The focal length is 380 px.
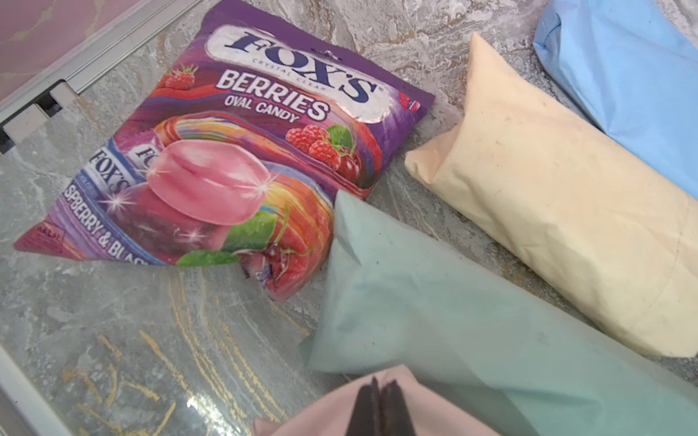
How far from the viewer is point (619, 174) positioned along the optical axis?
0.181 m

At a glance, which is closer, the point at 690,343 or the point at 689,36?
the point at 690,343

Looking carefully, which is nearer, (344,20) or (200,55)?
(200,55)

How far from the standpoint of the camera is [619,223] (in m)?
0.176

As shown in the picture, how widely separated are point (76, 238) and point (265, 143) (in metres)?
0.075

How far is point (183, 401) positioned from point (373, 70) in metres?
0.181

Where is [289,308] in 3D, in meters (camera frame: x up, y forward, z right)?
(-0.041, 0.197, -0.028)

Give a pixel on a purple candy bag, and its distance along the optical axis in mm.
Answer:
(253, 143), 157 mm

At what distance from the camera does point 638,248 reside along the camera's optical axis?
175 millimetres

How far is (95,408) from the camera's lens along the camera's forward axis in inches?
7.44

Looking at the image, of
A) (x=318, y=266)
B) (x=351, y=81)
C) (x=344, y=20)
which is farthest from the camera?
(x=344, y=20)

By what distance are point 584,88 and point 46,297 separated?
29.3cm

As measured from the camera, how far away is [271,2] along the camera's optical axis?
0.762ft

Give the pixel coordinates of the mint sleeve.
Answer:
(478,351)

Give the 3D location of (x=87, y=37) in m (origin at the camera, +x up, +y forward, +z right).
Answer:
(0.119, 0.277, -0.180)

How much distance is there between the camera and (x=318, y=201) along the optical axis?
6.02 inches

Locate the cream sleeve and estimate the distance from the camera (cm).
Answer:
[575,226], 17.4 cm

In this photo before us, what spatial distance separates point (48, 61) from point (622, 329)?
14.84 inches

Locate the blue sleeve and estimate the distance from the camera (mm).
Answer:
(681, 95), 202 mm

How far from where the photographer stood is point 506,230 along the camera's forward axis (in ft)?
0.607

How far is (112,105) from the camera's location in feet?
0.714
